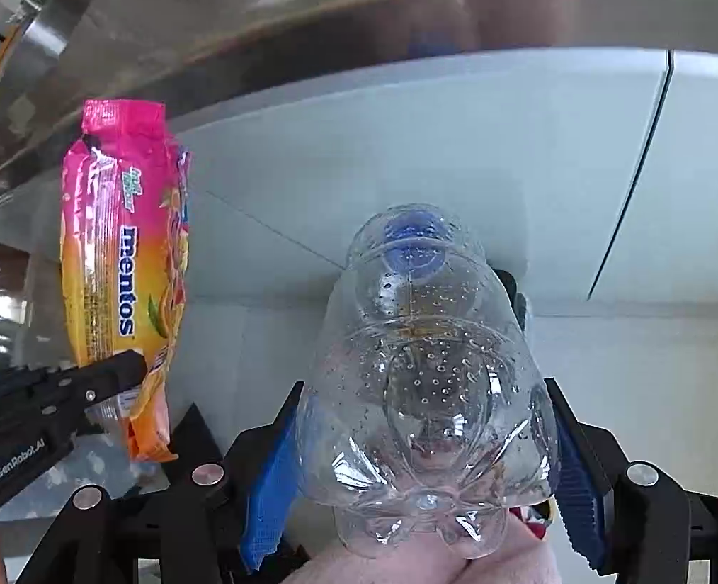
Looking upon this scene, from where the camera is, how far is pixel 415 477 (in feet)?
0.289

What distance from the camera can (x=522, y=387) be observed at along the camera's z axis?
92 millimetres

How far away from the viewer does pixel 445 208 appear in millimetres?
376

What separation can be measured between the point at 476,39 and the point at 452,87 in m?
0.067

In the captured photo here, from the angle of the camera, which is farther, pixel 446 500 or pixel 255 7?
pixel 255 7

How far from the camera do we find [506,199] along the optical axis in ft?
1.129

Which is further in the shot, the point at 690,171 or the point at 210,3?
the point at 690,171

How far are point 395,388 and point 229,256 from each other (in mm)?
615

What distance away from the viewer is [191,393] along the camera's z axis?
1189 millimetres

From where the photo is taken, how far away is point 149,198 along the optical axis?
0.668 ft

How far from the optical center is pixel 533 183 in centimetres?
30.5

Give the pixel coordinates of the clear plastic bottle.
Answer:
[421, 370]

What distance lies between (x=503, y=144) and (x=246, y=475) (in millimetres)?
248

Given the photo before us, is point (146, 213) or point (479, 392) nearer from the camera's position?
point (479, 392)

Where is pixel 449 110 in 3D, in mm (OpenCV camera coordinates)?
(49, -104, 230)

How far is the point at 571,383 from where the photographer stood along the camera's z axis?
2.511 feet

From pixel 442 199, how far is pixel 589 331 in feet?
1.908

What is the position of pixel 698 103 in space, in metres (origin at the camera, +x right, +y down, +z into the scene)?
(0.178, -0.102, 0.164)
